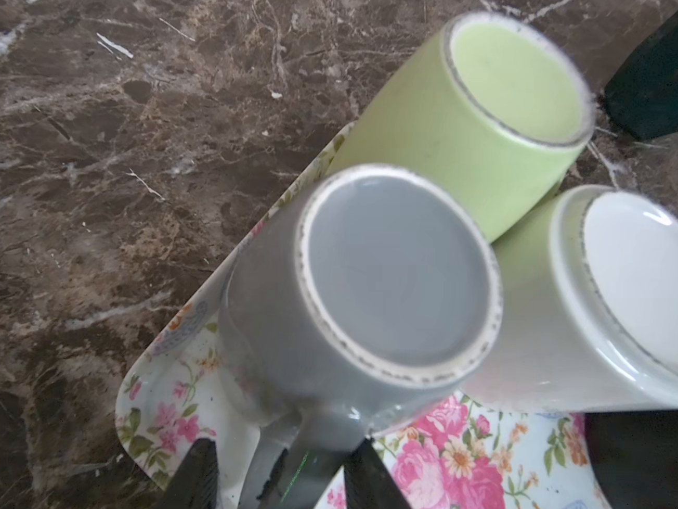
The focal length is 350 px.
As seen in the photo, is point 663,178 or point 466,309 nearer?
point 466,309

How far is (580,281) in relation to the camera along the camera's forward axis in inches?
5.39

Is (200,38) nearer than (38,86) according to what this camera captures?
No

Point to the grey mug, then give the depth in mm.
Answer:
(379,295), 79 mm

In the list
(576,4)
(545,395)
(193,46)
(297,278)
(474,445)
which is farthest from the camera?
(576,4)

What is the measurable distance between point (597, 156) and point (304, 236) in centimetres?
33.5

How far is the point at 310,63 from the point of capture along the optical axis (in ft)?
0.824

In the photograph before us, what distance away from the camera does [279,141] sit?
0.217 meters

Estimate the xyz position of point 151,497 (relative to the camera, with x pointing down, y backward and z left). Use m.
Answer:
(0.093, -0.130, 0.077)

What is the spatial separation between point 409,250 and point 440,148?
5.1 centimetres

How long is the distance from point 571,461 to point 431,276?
0.607 ft

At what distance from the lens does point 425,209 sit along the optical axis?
0.092 m

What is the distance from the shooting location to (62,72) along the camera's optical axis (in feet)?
0.588

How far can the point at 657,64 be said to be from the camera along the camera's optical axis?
0.316 metres

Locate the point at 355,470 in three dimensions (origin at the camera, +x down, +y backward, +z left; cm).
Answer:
(4.6, -8.1, -0.3)

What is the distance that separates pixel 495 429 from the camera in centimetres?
19.6

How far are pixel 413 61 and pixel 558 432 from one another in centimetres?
19.5

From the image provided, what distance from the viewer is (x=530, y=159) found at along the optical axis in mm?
119
